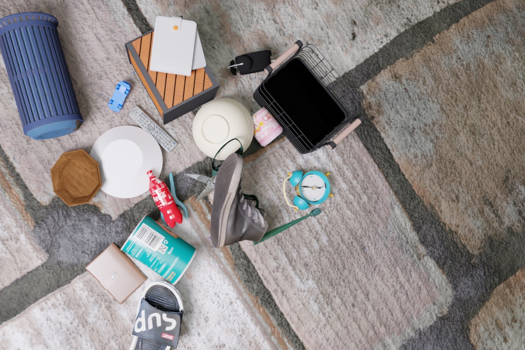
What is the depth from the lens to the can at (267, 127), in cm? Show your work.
Edge pixels: (253, 114), (273, 139)
Actual size parallel to the image plane: about 7.9 cm
Size in the image = sqrt((273 - 253)^2 + (139 - 114)^2) = 32 px
Focal length: about 450 px
Depth = focal length * actual size / size in the image = 450 * 7.9 / 32 = 111.1 cm
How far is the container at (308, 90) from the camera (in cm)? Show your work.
Edge pixels: (267, 69), (334, 147)
Actual size parallel to the image plane: about 24.8 cm
Size in the image = sqrt((334 - 267)^2 + (147 - 69)^2) = 103 px
Depth = focal length * actual size / size in the image = 450 * 24.8 / 103 = 108.3 cm
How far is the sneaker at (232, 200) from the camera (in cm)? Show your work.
Edge pixels: (229, 154), (242, 240)
Actual size parallel to the image plane: about 20.0 cm
Size in the image = sqrt((242 - 229)^2 + (240 - 154)^2) = 87 px
Depth = focal length * actual size / size in the image = 450 * 20.0 / 87 = 103.4 cm
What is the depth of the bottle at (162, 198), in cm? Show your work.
Edge pixels: (148, 170), (176, 223)
Actual size parallel to the image plane: about 13.8 cm
Size in the image = sqrt((176 - 148)^2 + (223 - 170)^2) = 60 px
Depth = focal length * actual size / size in the image = 450 * 13.8 / 60 = 103.5 cm
